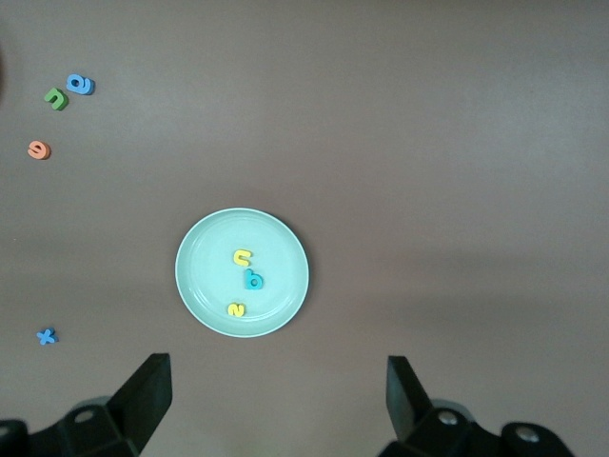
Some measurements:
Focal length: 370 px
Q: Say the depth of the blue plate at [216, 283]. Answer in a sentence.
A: In this image, the depth of the blue plate at [216, 283] is roughly 56.9 cm.
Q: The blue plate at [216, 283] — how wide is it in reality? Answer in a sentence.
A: The blue plate at [216, 283] is roughly 19.8 cm across.
